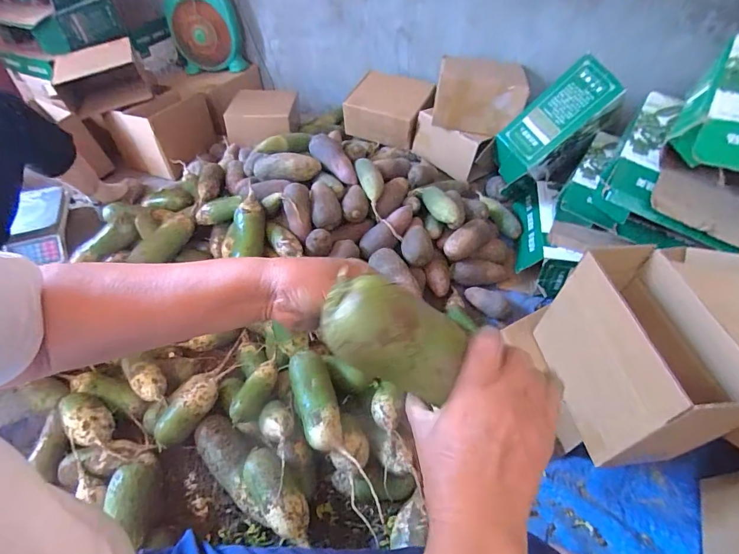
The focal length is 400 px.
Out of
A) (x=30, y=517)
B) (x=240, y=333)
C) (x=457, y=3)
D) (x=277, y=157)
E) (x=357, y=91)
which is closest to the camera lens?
(x=30, y=517)

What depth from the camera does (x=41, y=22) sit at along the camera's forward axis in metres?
1.191

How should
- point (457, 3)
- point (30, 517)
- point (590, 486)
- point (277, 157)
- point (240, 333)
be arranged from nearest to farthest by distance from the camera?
point (30, 517) < point (590, 486) < point (240, 333) < point (277, 157) < point (457, 3)

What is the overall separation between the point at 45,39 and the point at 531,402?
5.500 ft

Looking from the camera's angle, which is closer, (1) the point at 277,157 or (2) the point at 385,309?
(2) the point at 385,309

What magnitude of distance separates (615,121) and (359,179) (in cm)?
69.0

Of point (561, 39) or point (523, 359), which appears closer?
point (523, 359)

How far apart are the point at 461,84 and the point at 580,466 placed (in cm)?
96.2

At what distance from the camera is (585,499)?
2.259 ft

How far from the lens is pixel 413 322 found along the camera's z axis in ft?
0.858

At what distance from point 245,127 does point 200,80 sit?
363 mm

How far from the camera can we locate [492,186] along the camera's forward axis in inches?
47.31

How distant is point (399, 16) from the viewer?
1.303 meters

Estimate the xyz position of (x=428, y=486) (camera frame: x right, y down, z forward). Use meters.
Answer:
(0.038, 0.133, 0.251)

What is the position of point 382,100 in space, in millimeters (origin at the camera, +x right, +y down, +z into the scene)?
(42, -585, 1305)

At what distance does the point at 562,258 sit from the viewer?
93.4 centimetres

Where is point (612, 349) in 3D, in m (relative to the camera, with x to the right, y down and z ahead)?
(0.364, 0.109, 0.593)

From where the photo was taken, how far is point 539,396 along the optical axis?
10.50 inches

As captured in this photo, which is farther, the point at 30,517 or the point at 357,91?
the point at 357,91

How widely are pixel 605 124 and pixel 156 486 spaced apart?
1292 millimetres

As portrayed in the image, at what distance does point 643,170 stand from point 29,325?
3.039 feet

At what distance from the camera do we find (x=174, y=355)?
2.864 feet

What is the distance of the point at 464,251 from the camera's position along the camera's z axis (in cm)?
98.0
